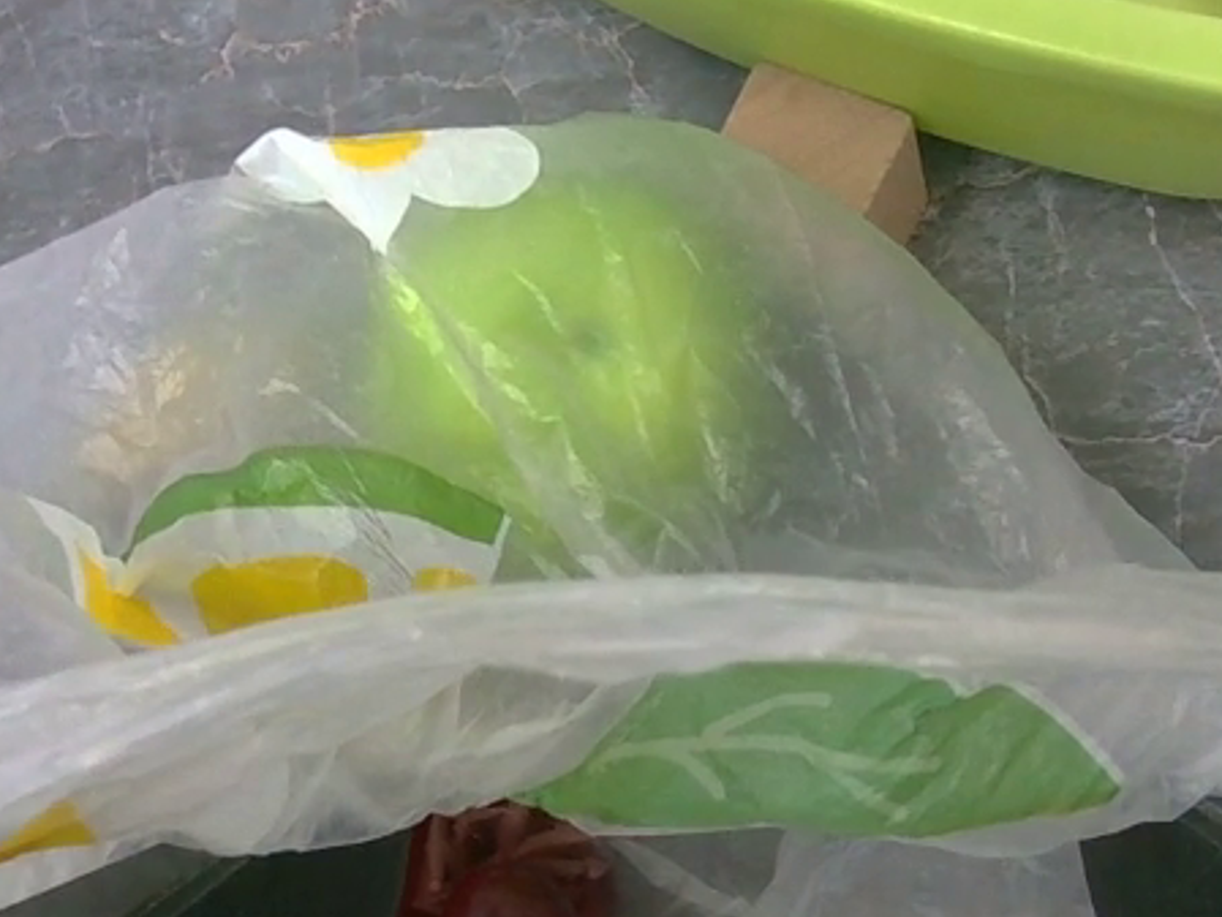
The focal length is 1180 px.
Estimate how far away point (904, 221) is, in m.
0.21
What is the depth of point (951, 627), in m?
0.12
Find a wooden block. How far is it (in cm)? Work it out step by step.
Position in the image: (842, 140)
Edge pixels: (747, 81), (927, 193)
Size in pixels = sqrt((927 - 747)^2 + (193 - 81)^2) = 212 px
Actual size: about 3.6 cm
Distance = focal length * actual size / size in pixels = 1180 * 3.6 / 212 = 20.0 cm
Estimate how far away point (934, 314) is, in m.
0.15
